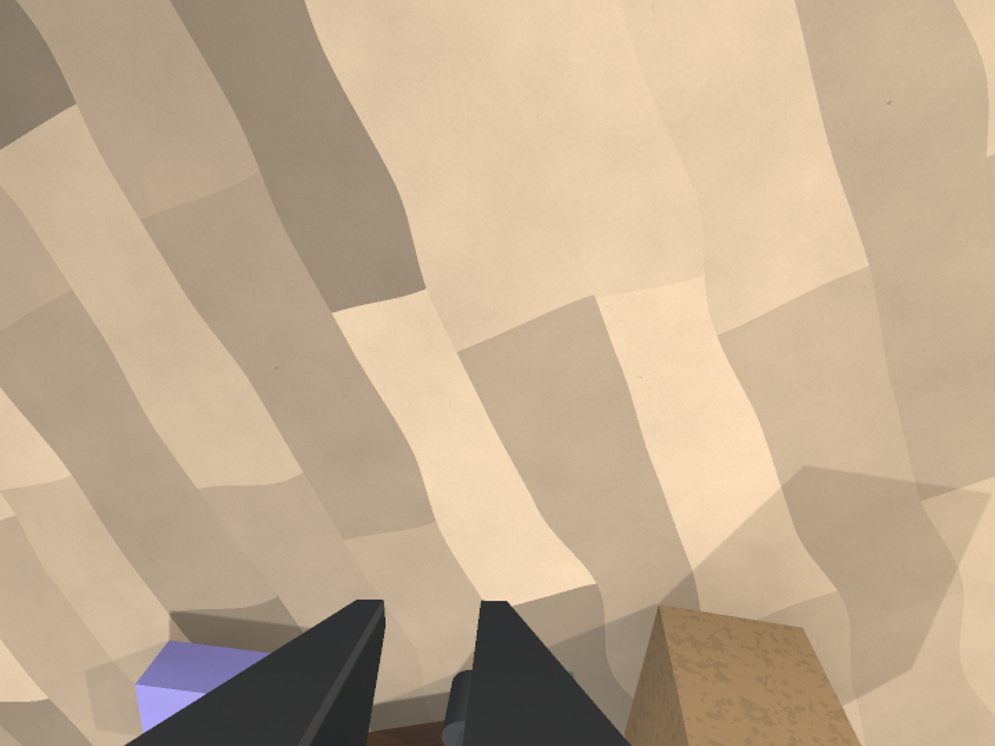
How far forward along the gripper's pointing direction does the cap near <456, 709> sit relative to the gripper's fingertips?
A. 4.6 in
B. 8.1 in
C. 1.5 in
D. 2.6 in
A

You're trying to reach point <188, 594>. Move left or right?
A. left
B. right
A

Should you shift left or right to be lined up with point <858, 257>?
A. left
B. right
B

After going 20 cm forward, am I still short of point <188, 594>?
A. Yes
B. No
B

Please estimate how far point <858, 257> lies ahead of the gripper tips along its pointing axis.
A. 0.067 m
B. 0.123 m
B

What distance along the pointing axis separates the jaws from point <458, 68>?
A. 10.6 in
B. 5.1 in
B

